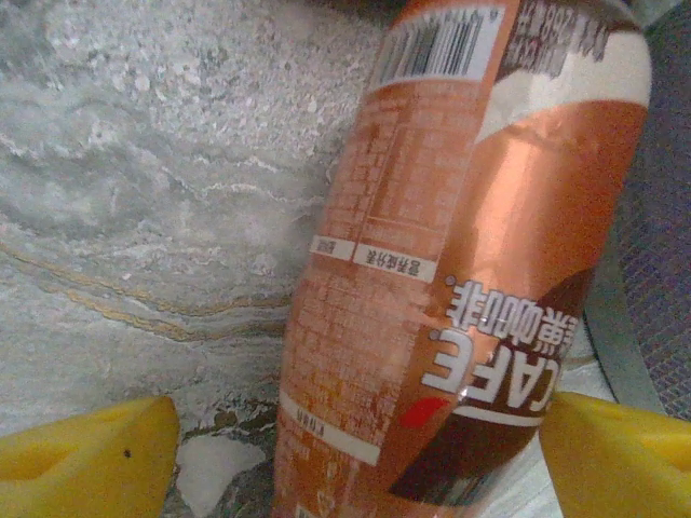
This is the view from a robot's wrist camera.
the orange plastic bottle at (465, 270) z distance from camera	7cm
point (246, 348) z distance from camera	11cm
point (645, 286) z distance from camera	12cm
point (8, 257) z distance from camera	10cm
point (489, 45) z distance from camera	7cm
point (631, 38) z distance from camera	7cm
